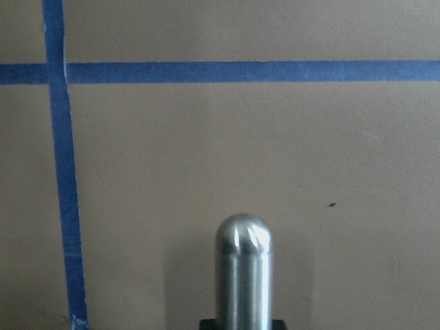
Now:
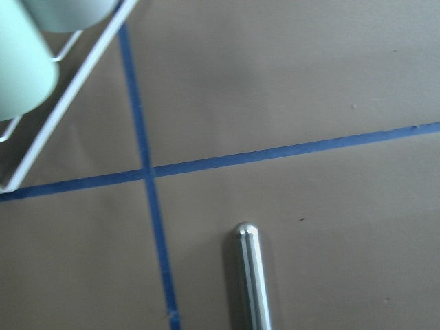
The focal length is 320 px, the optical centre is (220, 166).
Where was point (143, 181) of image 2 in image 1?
[47, 88]
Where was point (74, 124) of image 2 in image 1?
out of view
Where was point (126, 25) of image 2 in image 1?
out of view
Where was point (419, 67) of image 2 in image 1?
out of view
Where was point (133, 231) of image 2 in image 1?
[22, 177]
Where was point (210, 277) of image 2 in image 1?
[153, 276]
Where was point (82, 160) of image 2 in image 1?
out of view
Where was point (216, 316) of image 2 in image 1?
out of view
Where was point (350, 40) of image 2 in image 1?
out of view
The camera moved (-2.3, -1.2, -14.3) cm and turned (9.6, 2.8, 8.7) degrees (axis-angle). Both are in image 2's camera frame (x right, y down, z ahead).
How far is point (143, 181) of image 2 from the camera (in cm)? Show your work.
In image 1: (47, 88)
Lens distortion: small
With the camera's turn undone = (47, 88) rotated by (-9.6, -2.8, -8.7) degrees = (24, 170)
Shift in x = 24 - 143 = -119 px
Pixels from centre = 24 - 220 = -196 px
Depth = (focal length * move right - pixels from centre * move ahead) / shift = (320 * (-2.3) - (-196) * (-14.3)) / (-119) = (-736 - 2802.8) / (-119) = -3538.8 / (-119) = 29.7 cm
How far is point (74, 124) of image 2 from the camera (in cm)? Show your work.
In image 1: out of view, so can't triangulate
Depth: about 29.3 cm
